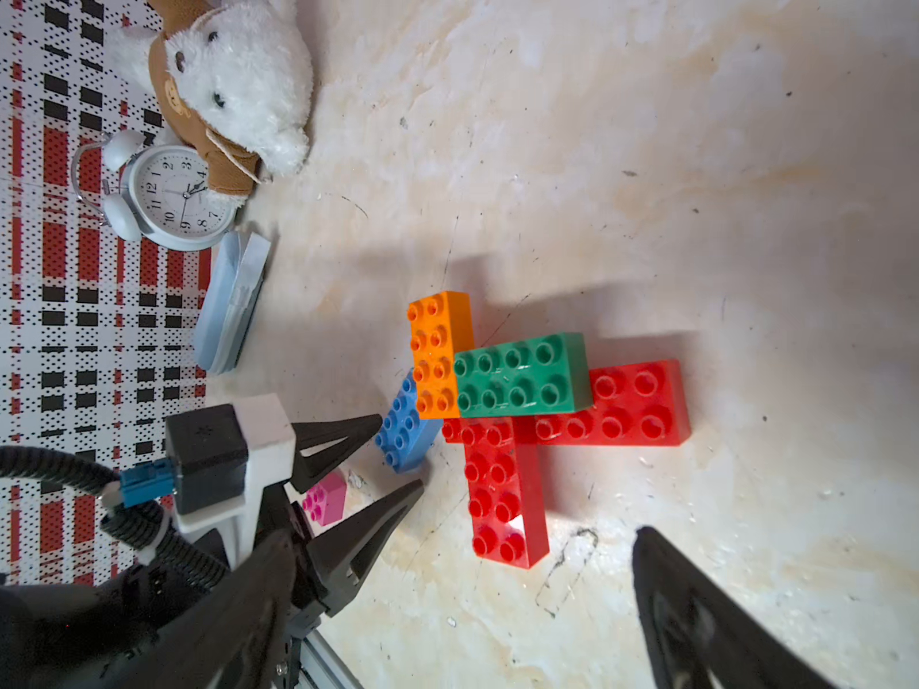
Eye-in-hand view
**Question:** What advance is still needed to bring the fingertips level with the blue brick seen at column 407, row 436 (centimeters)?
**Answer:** About 13.8 centimeters.

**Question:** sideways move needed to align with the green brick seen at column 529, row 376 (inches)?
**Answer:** Right: 1.3 inches.

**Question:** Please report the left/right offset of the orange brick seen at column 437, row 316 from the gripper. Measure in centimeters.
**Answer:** Left: 1.0 centimeters.

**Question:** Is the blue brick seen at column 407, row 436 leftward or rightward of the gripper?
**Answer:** Left.

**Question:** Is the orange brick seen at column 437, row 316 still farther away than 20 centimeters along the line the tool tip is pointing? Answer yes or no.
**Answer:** No.

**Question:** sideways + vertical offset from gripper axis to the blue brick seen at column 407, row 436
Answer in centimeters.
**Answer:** Left: 3.2 centimeters, then down: 7.9 centimeters.

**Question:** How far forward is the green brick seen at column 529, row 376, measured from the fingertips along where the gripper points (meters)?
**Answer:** About 0.085 meters.

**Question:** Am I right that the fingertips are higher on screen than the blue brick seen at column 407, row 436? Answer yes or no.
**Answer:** No.

